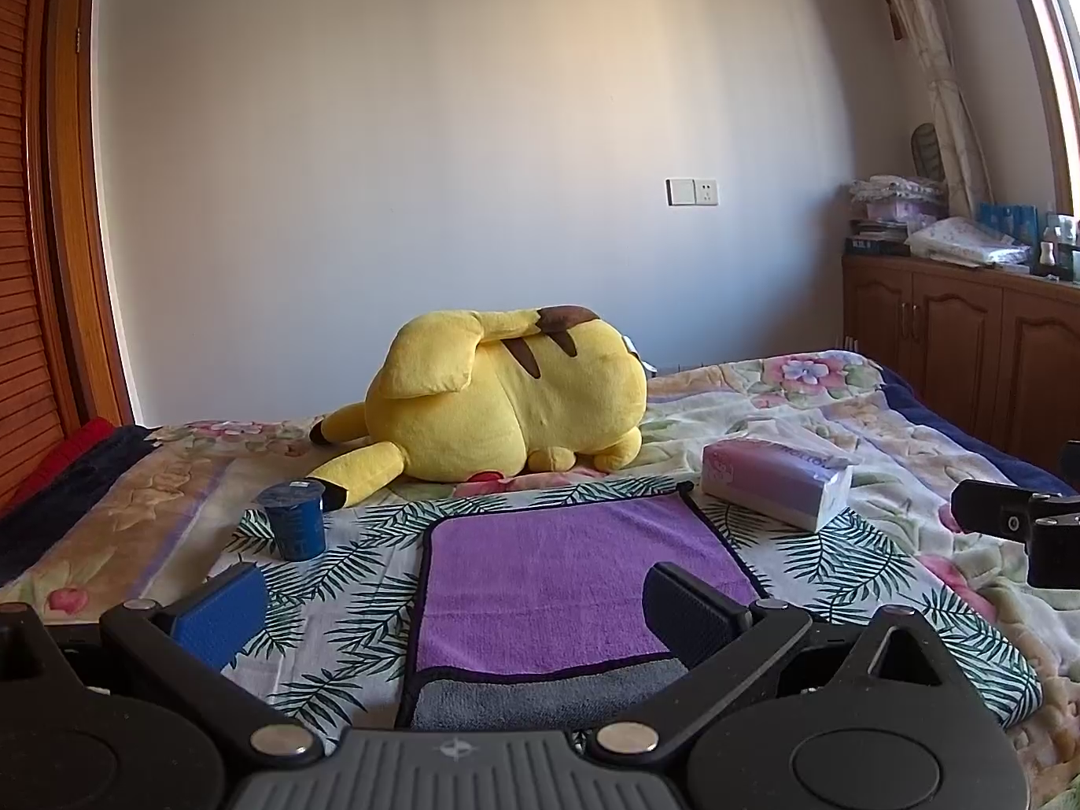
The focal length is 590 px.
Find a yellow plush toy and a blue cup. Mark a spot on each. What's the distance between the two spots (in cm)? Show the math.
Yellow plush toy: at (468, 393), depth ≈ 71.9 cm
Blue cup: at (293, 506), depth ≈ 52.9 cm
Gap across the image ≈ 20.3 cm
Depth gap = 71.9 - 52.9 = 19.0 cm
Total distance = sqrt(gap across the image^2 + depth gap^2) = sqrt(20.3^2 + 19.0^2) = 27.8 cm
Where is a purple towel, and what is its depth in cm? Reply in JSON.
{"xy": [529, 592], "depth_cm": 46.1}
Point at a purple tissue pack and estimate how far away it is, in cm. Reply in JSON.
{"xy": [800, 489], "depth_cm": 48.9}
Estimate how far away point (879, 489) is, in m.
0.569
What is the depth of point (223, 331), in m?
1.716
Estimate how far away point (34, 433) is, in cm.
70.3
